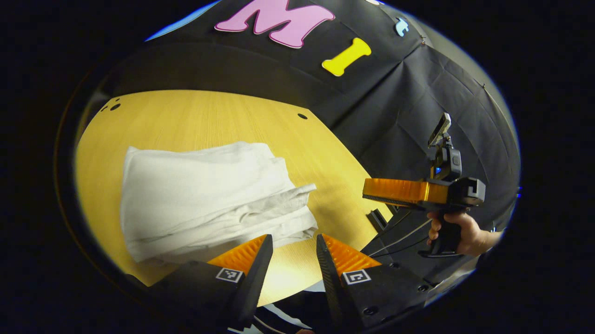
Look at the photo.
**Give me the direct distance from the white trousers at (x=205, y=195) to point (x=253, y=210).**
8.1 centimetres.

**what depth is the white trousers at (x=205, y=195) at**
19.3 centimetres.

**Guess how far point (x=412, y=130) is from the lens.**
56.8 centimetres.

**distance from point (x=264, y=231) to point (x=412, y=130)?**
80.6 centimetres.

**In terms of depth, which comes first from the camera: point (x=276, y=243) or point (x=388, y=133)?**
Point (x=276, y=243).

